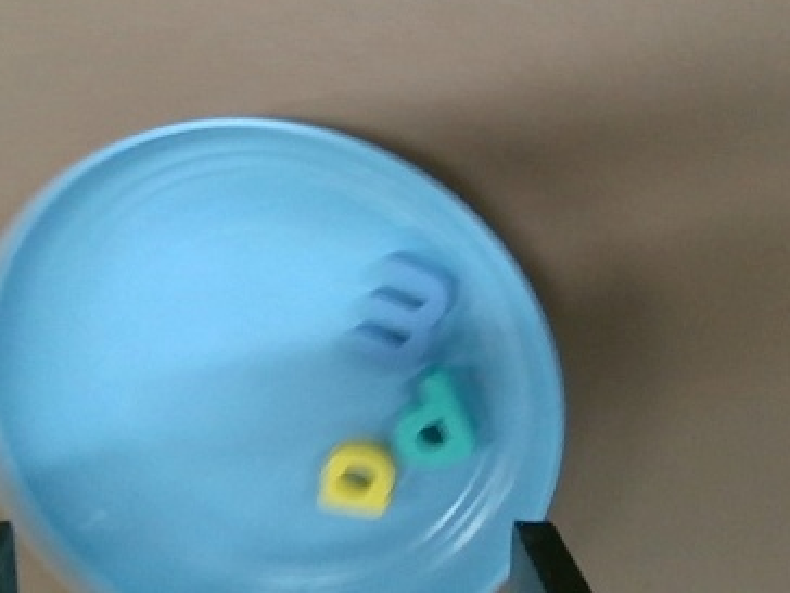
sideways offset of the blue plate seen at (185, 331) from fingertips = Left 3.6 cm.
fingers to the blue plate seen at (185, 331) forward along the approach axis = 13.0 cm.
